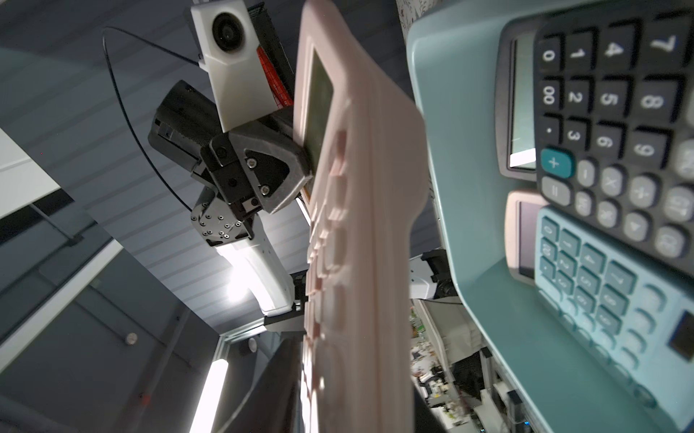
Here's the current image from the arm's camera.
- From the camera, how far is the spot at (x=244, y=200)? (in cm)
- Roughly 20.8 centimeters from the viewpoint.
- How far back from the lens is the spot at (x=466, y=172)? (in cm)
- Depth: 22.9 centimeters.
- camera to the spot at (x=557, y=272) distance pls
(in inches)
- The spot at (x=557, y=272) sits about 8.2 inches away.
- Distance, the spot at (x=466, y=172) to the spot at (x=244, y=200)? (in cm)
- It's about 20.3 centimeters.
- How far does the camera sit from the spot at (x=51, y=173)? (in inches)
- 24.7 inches or so.
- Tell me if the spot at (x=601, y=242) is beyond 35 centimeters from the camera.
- no
